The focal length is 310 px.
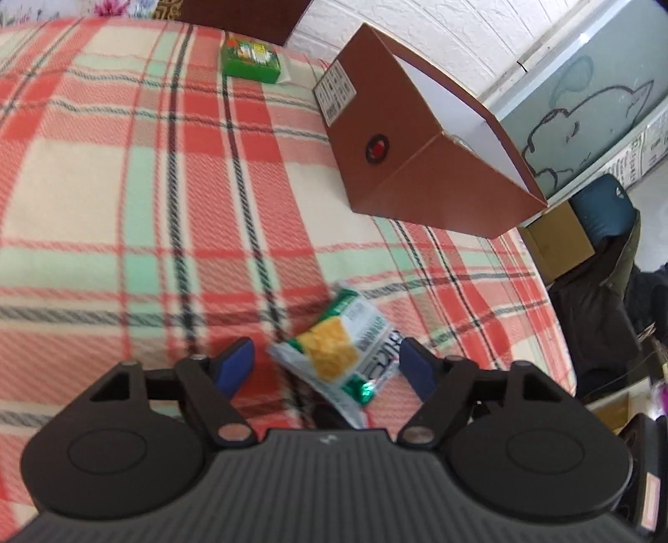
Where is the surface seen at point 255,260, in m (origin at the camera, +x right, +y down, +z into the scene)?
(-0.042, -0.005, 0.184)

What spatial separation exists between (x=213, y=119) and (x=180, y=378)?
0.217 meters

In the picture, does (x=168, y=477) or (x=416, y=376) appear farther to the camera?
(x=416, y=376)

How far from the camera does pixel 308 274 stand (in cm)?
20.0

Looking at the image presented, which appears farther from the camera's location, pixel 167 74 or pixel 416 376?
pixel 167 74

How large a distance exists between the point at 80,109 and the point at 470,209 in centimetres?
37.0

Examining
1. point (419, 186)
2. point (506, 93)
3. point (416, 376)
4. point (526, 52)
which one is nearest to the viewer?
point (416, 376)

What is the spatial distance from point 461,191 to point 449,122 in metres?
0.224

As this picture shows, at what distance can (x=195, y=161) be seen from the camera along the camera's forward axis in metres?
0.195

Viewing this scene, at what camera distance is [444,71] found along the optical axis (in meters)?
0.516

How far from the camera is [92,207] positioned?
0.453ft

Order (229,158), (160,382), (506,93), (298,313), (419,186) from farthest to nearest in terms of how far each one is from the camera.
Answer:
(506,93) → (419,186) → (229,158) → (298,313) → (160,382)

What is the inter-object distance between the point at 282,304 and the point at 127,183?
0.122 meters

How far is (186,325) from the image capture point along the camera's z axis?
14.2cm

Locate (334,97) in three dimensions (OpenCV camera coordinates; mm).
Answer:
(10, -176, 284)

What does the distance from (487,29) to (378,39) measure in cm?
42.7

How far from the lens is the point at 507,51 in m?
0.471

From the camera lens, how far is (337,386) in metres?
0.145

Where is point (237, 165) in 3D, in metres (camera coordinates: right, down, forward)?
(-0.064, -0.076, 0.214)

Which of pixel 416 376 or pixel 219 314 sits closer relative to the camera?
pixel 416 376

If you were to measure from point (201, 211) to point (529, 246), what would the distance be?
1591 mm

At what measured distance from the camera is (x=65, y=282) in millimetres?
113

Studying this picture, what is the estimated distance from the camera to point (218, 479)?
0.045 meters
